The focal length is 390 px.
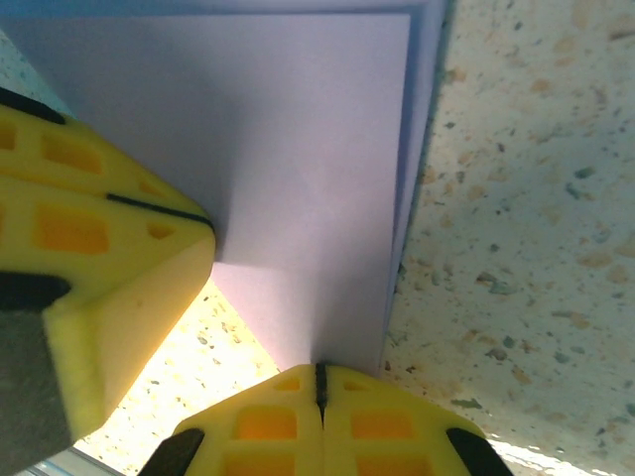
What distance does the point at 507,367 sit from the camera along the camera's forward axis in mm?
72

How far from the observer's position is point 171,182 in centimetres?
8.4

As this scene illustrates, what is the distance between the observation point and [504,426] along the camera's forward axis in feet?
0.256

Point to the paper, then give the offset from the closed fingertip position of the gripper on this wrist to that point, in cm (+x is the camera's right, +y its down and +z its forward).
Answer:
[298, 149], offset (-0.5, -5.1, -2.3)

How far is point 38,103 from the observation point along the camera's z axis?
0.251ft

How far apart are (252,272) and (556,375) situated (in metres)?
0.062

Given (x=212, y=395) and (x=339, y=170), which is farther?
(x=212, y=395)

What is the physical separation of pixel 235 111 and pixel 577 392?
0.080 m

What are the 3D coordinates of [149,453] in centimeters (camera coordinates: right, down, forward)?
(-6.6, 8.2, 14.9)

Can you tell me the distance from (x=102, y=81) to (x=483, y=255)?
0.084 meters

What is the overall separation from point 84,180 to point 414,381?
0.075 meters

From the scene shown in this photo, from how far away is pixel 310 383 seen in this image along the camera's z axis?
79 millimetres

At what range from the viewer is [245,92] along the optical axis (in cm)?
7.0

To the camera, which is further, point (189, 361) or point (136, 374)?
point (189, 361)

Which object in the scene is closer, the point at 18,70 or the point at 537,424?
the point at 537,424

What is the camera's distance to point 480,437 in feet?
0.196

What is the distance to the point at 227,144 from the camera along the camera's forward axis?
0.075m

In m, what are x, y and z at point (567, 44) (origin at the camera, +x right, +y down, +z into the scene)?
(0.033, -0.026, 0.051)
